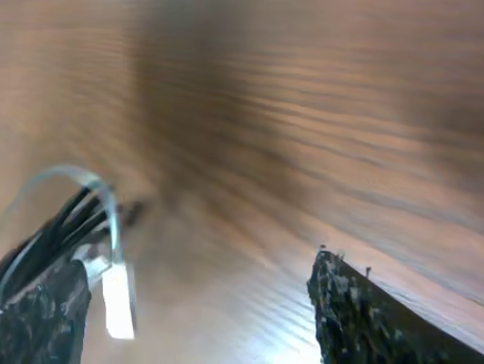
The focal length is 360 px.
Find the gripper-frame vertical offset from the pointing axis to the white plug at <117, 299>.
It's 0.142 metres down in the gripper's frame.

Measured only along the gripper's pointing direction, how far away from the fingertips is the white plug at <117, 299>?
0.138 metres forward.

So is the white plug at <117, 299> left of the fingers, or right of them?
Left, that's it.

